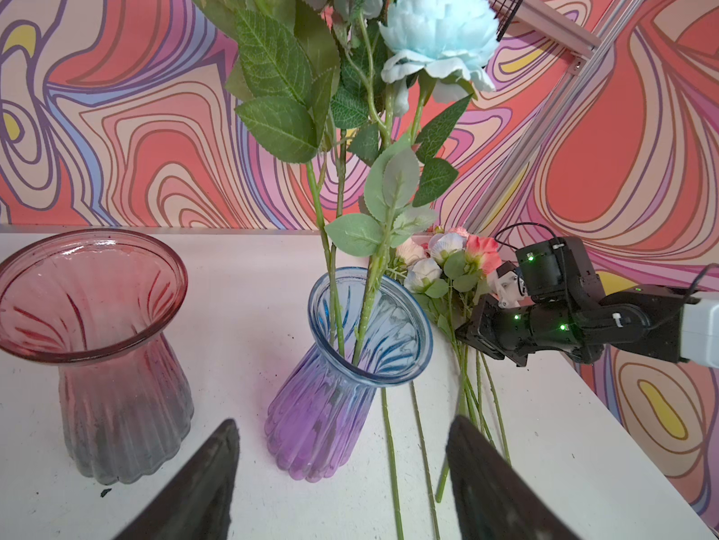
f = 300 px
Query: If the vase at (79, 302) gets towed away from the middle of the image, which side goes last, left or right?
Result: Right
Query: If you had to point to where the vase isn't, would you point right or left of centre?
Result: Right
